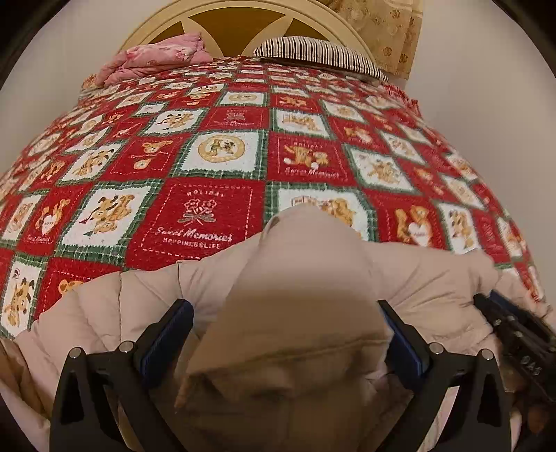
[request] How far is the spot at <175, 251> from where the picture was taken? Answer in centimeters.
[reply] 12.5 centimeters
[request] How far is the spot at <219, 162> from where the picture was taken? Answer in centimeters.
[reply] 19.1 centimeters
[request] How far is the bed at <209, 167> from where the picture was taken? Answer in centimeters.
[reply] 18.5 centimeters
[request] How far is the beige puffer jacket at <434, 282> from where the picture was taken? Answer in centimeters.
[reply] 10.1 centimeters
